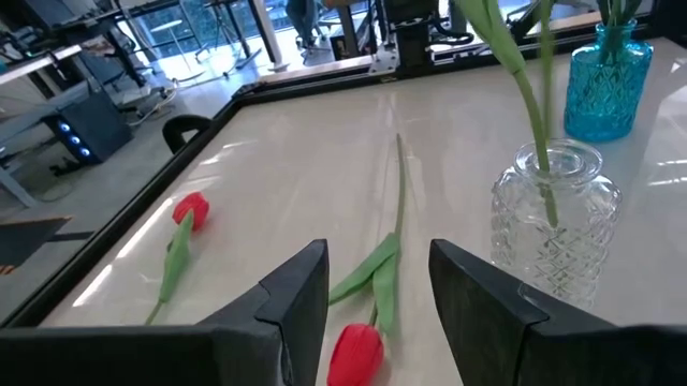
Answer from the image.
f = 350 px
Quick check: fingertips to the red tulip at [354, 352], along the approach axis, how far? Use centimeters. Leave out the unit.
7.5
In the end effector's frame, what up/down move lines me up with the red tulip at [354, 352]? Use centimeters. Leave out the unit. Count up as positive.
-11.1
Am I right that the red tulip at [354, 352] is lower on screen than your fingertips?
yes
